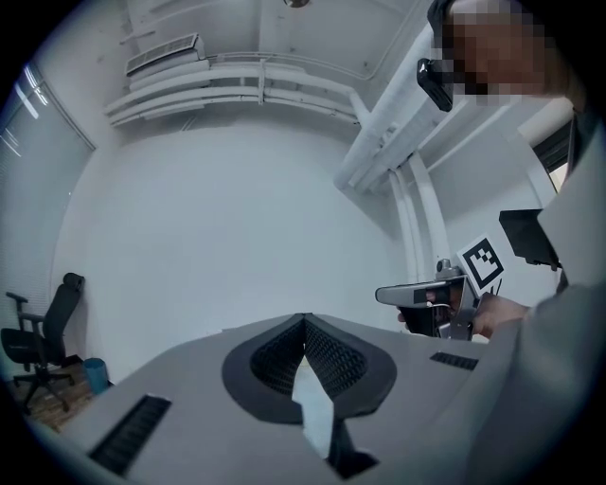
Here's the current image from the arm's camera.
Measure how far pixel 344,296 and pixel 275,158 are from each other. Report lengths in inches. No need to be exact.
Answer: About 47 in.
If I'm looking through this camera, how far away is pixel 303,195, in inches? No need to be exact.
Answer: It's about 41 in away.
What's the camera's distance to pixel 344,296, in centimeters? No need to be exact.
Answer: About 90 cm from the camera.
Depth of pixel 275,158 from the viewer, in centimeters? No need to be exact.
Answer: I'd say 108 cm.
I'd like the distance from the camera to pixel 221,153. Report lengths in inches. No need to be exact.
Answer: Close to 39 in.
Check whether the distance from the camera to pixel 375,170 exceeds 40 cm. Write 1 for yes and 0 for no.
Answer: 1
